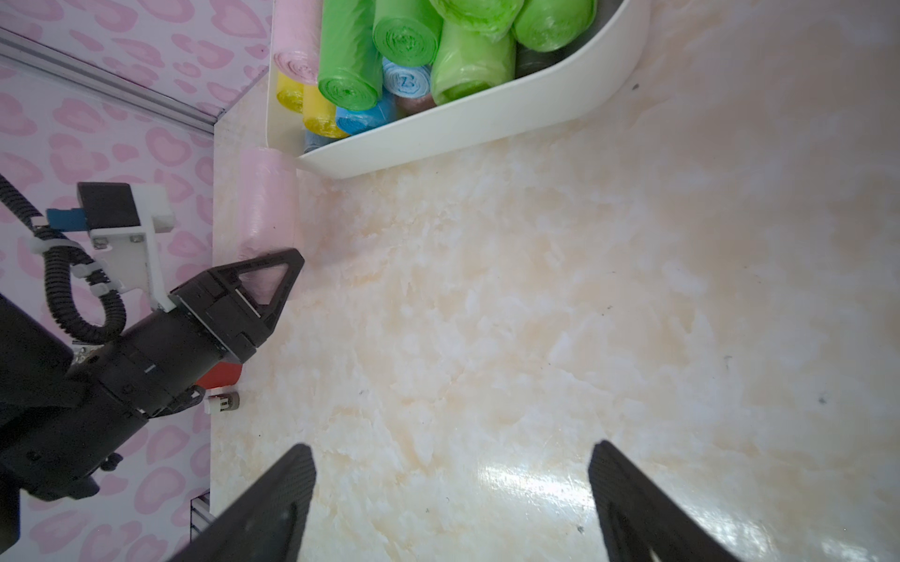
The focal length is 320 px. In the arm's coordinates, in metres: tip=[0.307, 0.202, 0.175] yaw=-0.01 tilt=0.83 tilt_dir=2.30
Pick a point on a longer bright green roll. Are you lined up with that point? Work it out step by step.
Longer bright green roll: at (551, 22)
Going straight down, the gripper lands at: (582, 381)
Error right in the image: about 0.010 m, ignoring height (the point only appears left of the landing spot because of the viewpoint)
Error up in the image: about 0.195 m
Image right, in the arm's axes = (cos(yaw), sin(yaw)) = (cos(-0.01), sin(-0.01)) = (1.000, -0.010)
Image up, in the arm's axes = (-sin(yaw), cos(yaw)) = (0.010, 1.000)
Move = error right * image right + error up * image up = 0.010 * (1.000, -0.010) + 0.195 * (0.010, 1.000) = (0.012, 0.195) m
Goal = tip + move = (0.307, 0.202) + (0.012, 0.195) = (0.319, 0.397) m
Length of the move = sqrt(0.012^2 + 0.195^2) = 0.195 m
Lined up (within 0.02 m)? 0.195 >= 0.02, so no
